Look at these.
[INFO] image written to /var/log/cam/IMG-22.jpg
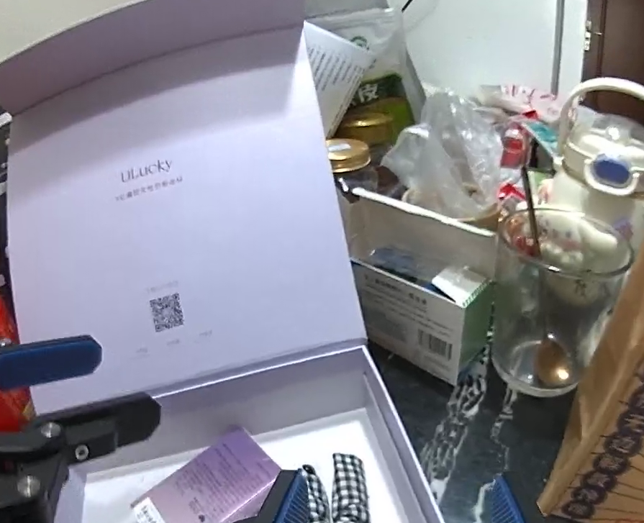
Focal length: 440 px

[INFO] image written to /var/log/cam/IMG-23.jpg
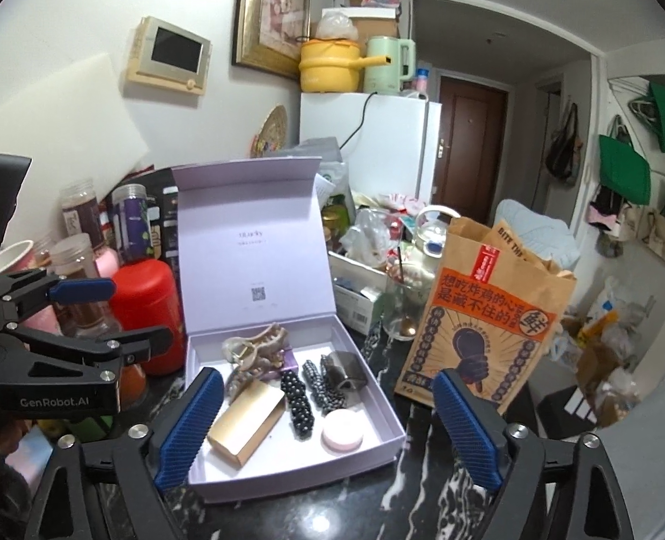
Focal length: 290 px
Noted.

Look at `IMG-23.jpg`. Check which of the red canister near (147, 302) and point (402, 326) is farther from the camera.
point (402, 326)
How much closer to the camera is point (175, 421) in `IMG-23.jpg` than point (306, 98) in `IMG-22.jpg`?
19.8 cm
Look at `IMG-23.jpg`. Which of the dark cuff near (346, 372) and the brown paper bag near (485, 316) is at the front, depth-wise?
the brown paper bag
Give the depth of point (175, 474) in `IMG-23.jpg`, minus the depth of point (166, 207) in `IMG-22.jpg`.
-19.4 cm
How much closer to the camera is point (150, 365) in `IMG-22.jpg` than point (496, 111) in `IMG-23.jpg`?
261.6 cm
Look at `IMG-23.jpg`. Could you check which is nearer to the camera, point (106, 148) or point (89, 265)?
point (89, 265)
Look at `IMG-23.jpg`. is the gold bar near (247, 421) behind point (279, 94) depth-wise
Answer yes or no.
no
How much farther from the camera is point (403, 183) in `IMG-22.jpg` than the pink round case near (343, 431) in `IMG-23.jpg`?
5.4 cm
